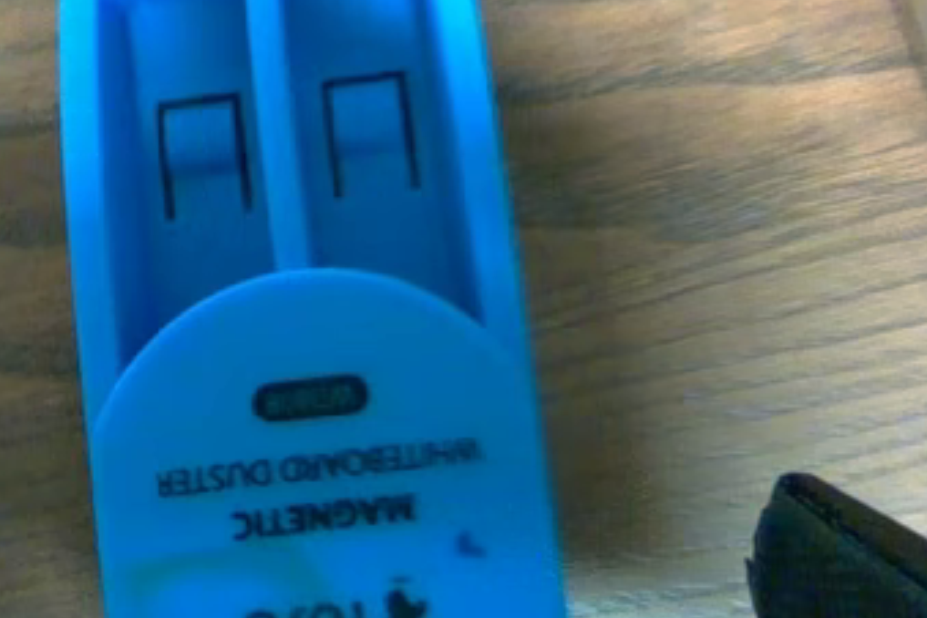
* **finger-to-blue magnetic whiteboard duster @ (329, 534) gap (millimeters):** 3
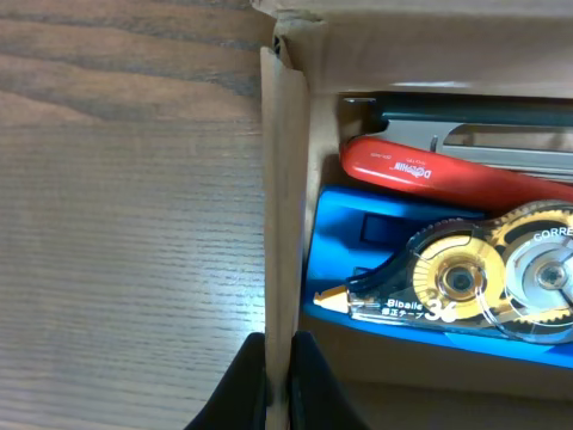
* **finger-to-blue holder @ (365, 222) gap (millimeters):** 66
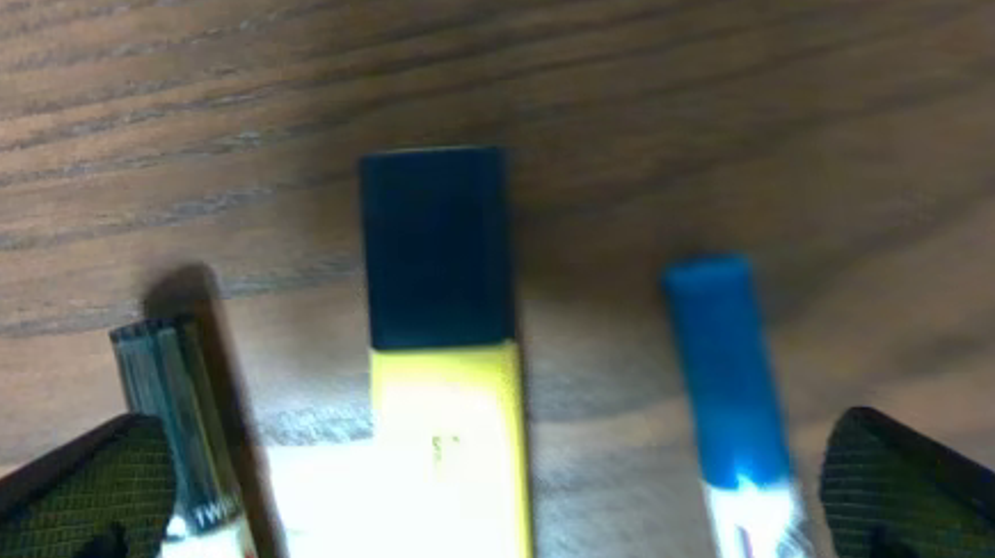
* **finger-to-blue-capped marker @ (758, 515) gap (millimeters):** 58
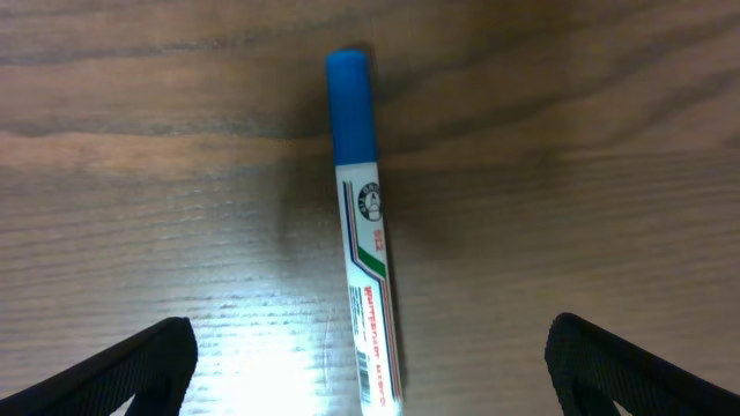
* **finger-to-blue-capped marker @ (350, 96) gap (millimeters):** 80
